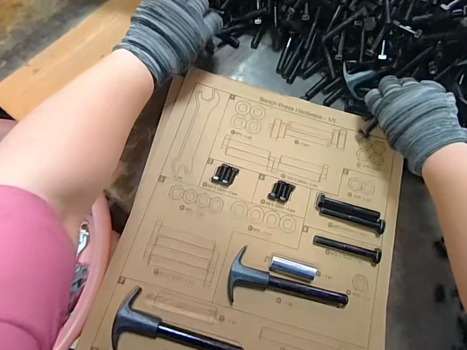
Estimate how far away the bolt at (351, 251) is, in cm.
36.8
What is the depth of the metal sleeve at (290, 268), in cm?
36.1
